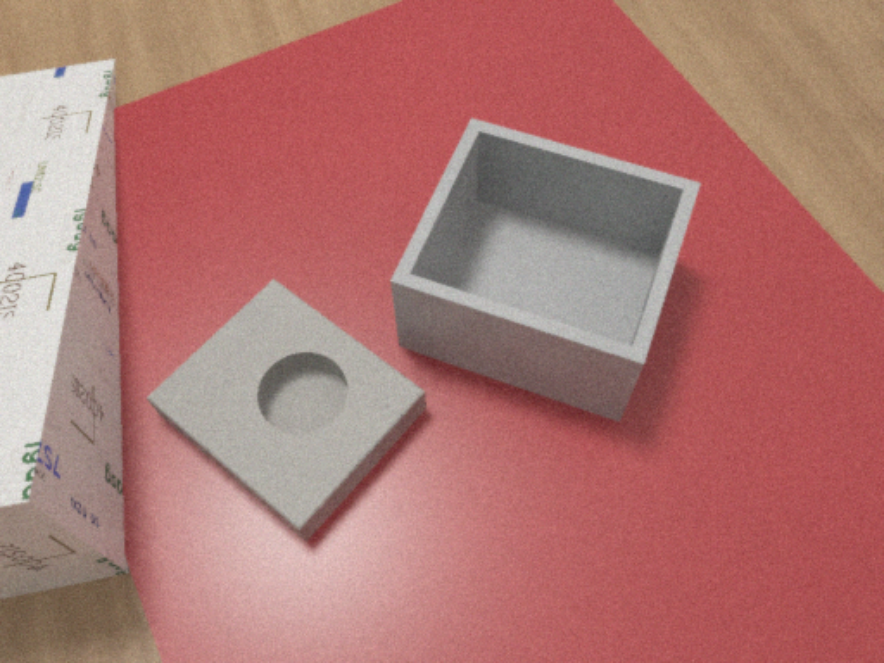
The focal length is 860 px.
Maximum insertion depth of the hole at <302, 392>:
1.0 cm
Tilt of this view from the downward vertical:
29 degrees
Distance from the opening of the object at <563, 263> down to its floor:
3.4 cm
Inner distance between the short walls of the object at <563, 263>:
6.2 cm
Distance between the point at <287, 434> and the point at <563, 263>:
10.2 cm
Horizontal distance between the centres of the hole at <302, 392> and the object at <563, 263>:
7.9 cm
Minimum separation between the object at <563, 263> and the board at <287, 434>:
1.1 cm
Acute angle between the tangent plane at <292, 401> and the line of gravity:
90 degrees
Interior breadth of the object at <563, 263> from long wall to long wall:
5.4 cm
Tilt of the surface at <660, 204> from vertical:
0 degrees
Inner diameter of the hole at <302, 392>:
2.6 cm
